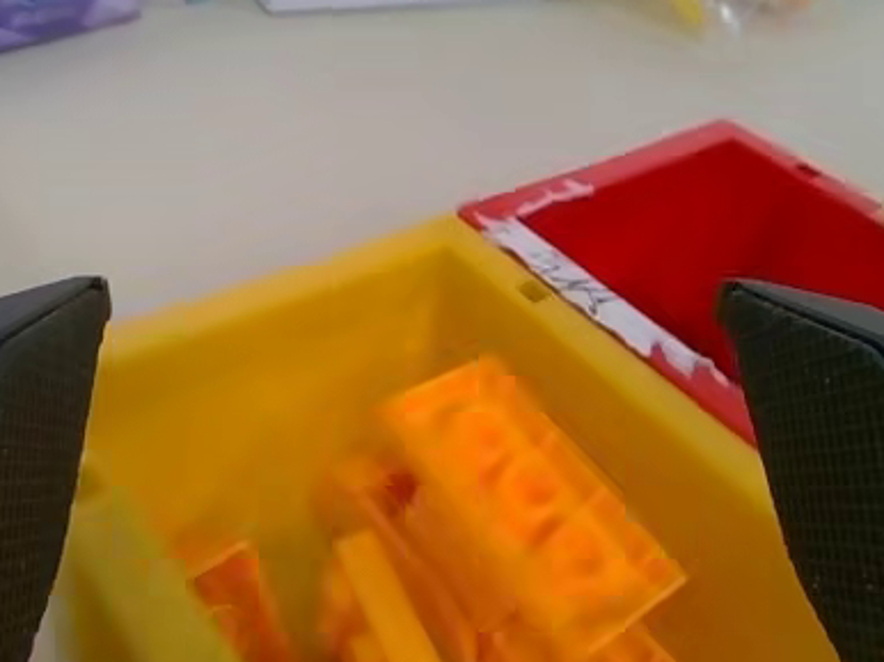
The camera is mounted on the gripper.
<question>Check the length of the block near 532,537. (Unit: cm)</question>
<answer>Along its longest axis, the block near 532,537 measures 6.7 cm.</answer>
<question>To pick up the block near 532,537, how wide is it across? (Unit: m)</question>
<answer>For the block near 532,537, the width is 0.040 m.</answer>
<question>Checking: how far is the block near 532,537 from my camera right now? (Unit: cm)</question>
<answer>Along the camera's viewing axis, the block near 532,537 is 19.2 cm out.</answer>
